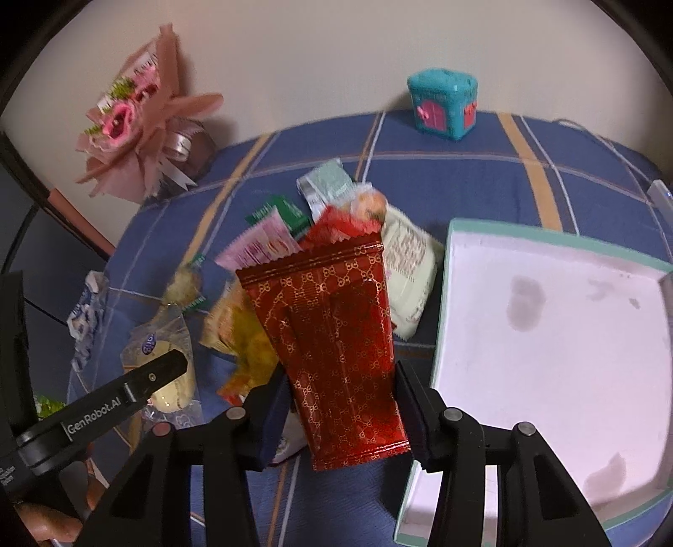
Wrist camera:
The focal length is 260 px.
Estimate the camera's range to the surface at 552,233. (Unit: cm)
~15.2 cm
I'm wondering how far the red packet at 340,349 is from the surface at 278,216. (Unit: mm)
~128 mm
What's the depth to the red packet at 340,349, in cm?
~10.5 cm
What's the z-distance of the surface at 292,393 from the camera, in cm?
~10.7 cm
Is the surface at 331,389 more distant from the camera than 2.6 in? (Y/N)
Y
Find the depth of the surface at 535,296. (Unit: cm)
~16.2 cm
